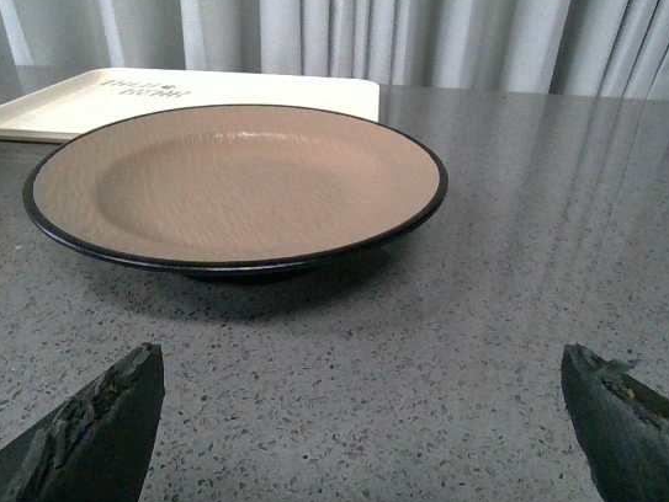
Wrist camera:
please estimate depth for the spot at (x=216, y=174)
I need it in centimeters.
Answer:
31.9 cm
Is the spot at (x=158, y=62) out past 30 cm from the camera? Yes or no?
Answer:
yes
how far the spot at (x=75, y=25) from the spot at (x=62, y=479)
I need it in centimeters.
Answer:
83.8 cm
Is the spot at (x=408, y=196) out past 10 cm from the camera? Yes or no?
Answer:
yes
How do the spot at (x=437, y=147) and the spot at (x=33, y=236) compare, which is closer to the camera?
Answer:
the spot at (x=33, y=236)
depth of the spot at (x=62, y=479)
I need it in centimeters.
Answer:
6.6 cm
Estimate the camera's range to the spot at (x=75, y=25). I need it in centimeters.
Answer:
72.4 cm
